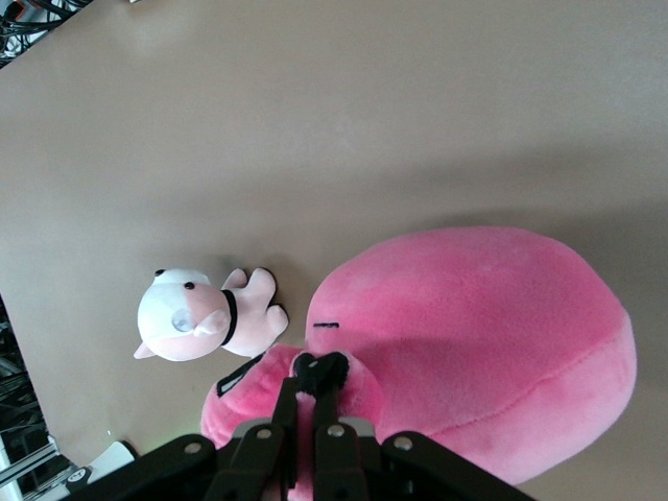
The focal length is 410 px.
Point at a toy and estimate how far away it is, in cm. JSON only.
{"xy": [186, 317], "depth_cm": 45.1}
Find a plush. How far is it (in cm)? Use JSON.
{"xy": [485, 341], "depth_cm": 18.7}
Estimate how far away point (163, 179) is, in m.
0.655
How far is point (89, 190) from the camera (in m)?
0.813
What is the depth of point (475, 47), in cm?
34.4
